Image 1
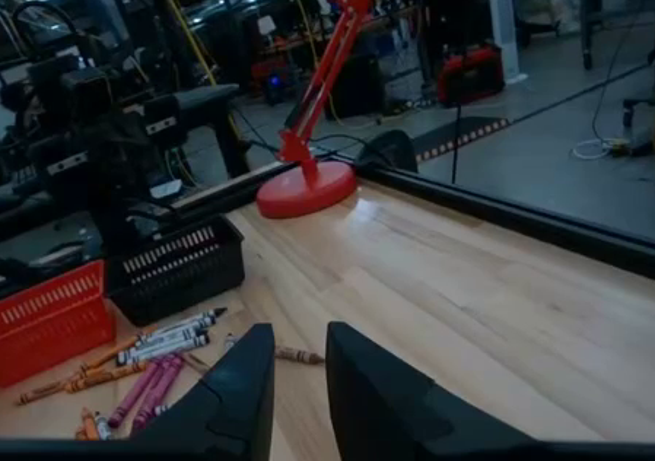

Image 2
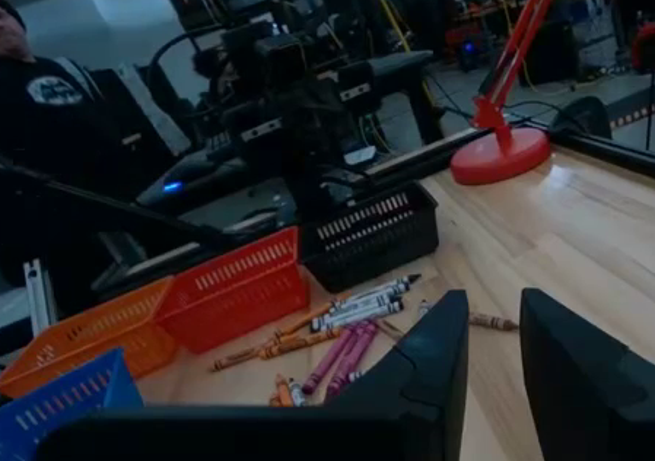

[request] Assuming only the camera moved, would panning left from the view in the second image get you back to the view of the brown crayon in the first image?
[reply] no
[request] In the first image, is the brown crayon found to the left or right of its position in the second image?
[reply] left
